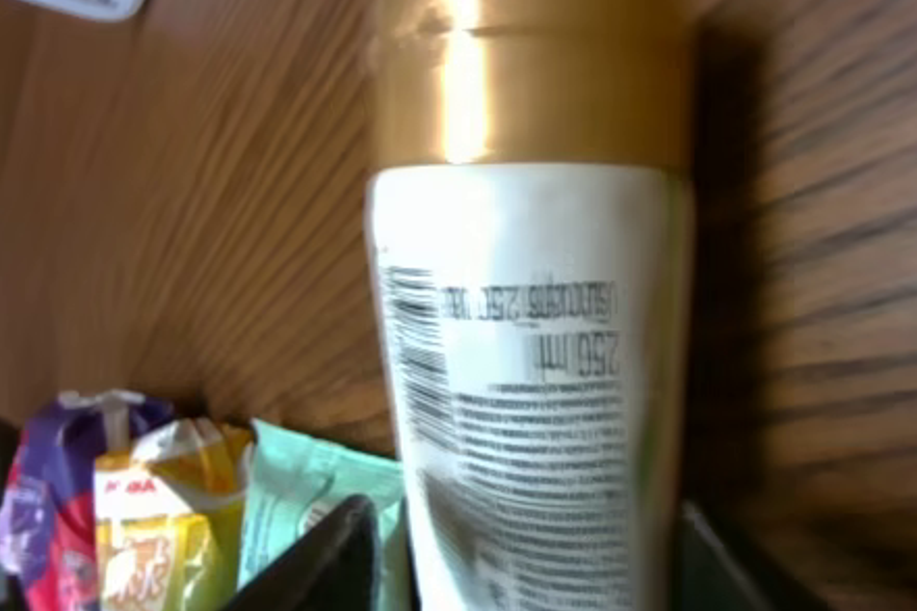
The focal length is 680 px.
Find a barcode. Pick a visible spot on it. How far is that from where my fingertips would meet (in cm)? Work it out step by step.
Where the fingertips would meet: at (520, 533), depth ≈ 9.5 cm
Barcode: at (410, 289), depth ≈ 8.9 cm
Ahead = object depth - fingertip depth = 8.9 - 9.5 = -0.6 cm
Right of the fingertips ≈ -1.4 cm
Down from the fingertips ≈ -3.4 cm
Distance = sqrt(ahead^2 + right^2 + down^2) = sqrt((-0.6)^2 + (-1.4)^2 + (-3.4)^2) = 3.7 cm
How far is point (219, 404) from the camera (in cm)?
27.7
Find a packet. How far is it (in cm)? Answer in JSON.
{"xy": [308, 472], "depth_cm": 19.5}
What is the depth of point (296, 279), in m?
0.221
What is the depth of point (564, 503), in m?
0.085
